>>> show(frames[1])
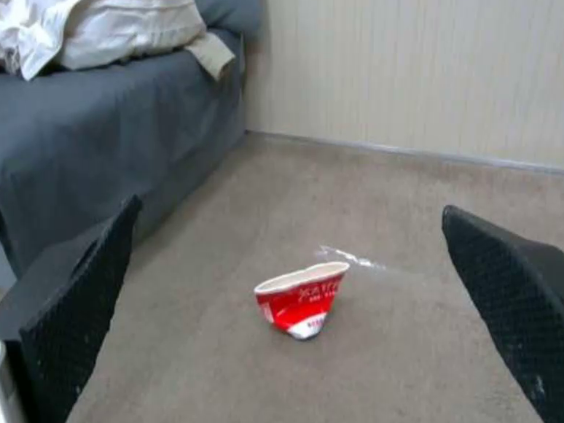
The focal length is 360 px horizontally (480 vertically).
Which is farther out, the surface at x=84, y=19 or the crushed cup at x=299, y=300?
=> surface at x=84, y=19
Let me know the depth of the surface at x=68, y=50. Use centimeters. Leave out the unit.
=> 77.8
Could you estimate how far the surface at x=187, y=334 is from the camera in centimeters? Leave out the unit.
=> 63.0
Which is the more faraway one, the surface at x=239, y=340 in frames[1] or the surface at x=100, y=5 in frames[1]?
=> surface at x=100, y=5 in frames[1]
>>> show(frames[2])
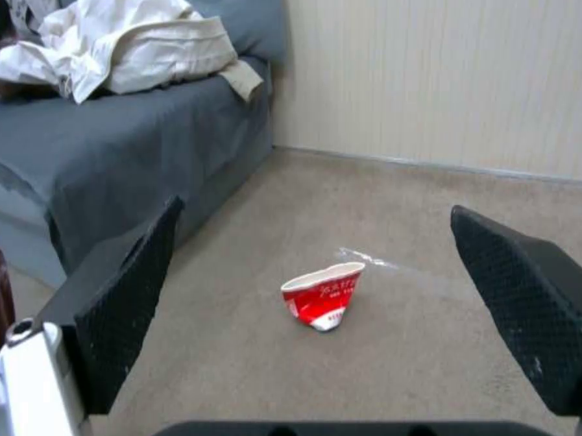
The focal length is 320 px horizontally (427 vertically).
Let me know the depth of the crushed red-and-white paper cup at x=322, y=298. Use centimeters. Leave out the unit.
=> 61.8
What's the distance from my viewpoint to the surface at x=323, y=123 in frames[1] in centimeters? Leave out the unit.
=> 116.3
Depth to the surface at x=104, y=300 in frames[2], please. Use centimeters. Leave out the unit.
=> 8.2
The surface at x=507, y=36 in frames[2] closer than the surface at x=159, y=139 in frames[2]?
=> No.
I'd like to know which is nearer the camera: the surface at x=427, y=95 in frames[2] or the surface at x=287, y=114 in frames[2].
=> surface at x=427, y=95 in frames[2]
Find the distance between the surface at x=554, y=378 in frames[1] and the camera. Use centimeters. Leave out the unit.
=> 8.5
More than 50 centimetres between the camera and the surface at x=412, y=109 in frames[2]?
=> Yes.
